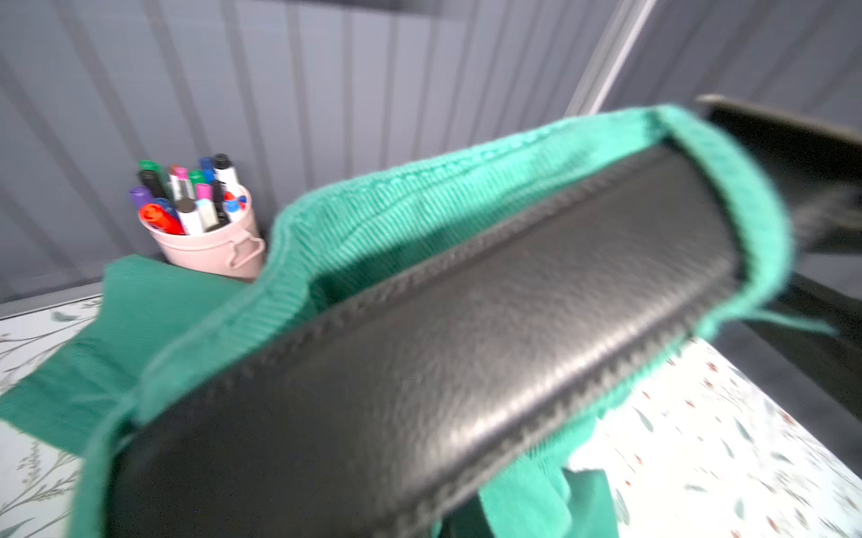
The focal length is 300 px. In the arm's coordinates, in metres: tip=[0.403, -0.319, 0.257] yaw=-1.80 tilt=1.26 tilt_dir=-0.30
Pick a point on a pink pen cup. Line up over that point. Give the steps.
Pink pen cup: at (226, 251)
Where the gripper would land: (378, 537)
Gap right in the image ≈ -0.187 m
Gap up in the image ≈ 0.205 m
Image right, in the arm's axes = (cos(yaw), sin(yaw)) = (cos(-1.80), sin(-1.80)) = (-0.227, -0.974)
Image up, in the arm's axes = (-sin(yaw), cos(yaw)) = (0.974, -0.227)
Move = gap right × image right + gap up × image up = -0.187 × (-0.227, -0.974) + 0.205 × (0.974, -0.227) = (0.242, 0.136) m
Goal = tip + move = (0.403, -0.319) + (0.242, 0.136) = (0.645, -0.183) m
Length of the move = √(0.242² + 0.136²) = 0.278 m
Lined up before moving (within 0.02 m)? 0.278 ≥ 0.02, so no
